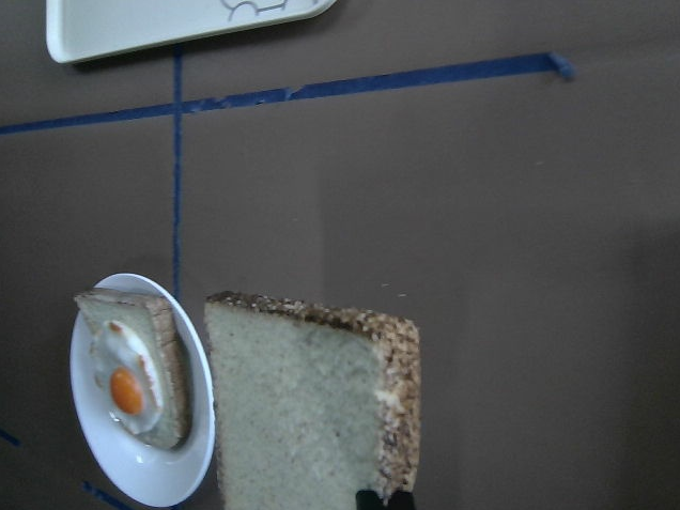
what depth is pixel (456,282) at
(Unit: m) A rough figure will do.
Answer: about 0.30 m
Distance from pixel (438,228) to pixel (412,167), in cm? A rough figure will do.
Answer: about 4 cm
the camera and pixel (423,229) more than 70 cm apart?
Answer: no
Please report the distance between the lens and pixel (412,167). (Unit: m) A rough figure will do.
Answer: about 0.31 m
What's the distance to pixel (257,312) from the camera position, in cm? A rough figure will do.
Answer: about 16 cm
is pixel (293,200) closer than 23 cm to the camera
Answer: no
